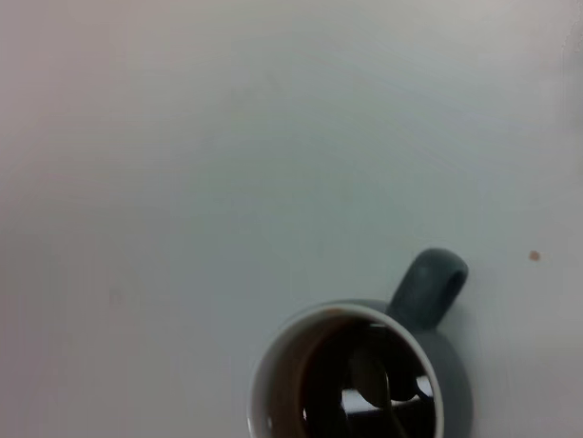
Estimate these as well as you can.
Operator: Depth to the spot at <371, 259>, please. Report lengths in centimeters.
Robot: 32.1 cm.
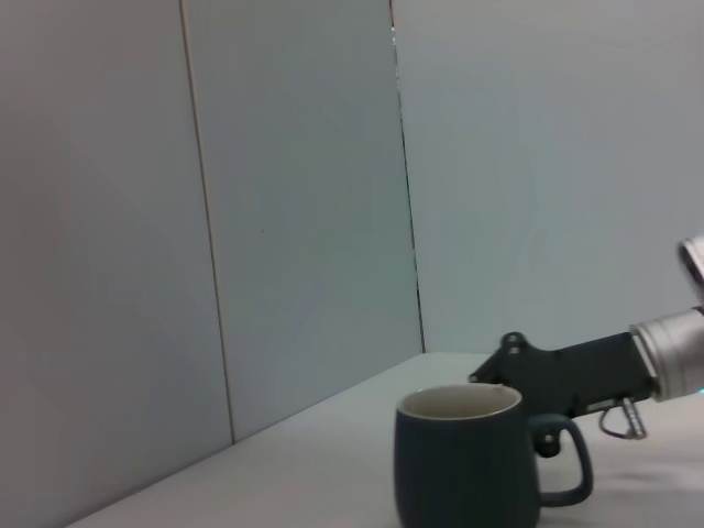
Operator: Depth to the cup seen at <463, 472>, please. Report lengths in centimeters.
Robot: 38.4 cm.
